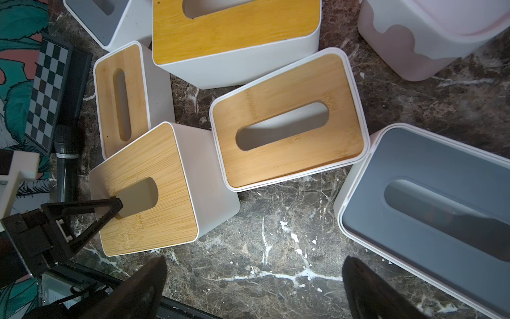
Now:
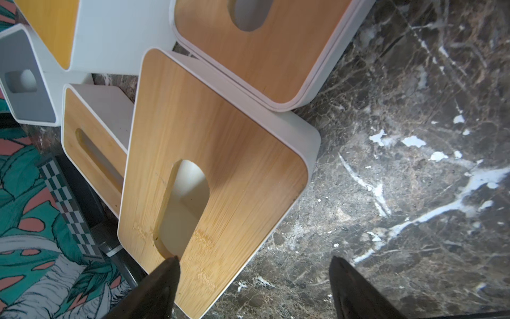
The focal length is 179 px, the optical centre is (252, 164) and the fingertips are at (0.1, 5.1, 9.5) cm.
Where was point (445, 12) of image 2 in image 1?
[333, 196]
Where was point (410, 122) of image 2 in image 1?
[298, 228]
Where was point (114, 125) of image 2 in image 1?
[151, 95]
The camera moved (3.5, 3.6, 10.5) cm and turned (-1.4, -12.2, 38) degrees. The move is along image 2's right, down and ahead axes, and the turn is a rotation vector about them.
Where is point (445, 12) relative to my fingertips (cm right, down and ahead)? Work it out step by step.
Match in image 1: (333, 196)
Lens distortion: small, but non-square pixels can throw off triangulation
Estimated depth ≈ 12.0 cm
Right of the camera ≈ 13.0 cm
Down from the camera ≈ -9.5 cm
Offset = (right, down, depth) − fingertips = (13.0, -9.5, 12.0) − (0.1, 5.1, 9.5) = (12.9, -14.6, 2.5) cm
Between the fingers? no
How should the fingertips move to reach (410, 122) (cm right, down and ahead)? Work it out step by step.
Match in image 1: (298, 228)
Lens distortion: small, but non-square pixels can throw off triangulation
Estimated depth ≈ 14.3 cm
Right of the camera ≈ 12.7 cm
Down from the camera ≈ -3.1 cm
Offset = (right, down, depth) − fingertips = (12.7, -3.1, 14.3) − (0.1, 5.1, 9.5) = (12.6, -8.2, 4.8) cm
Between the fingers? no
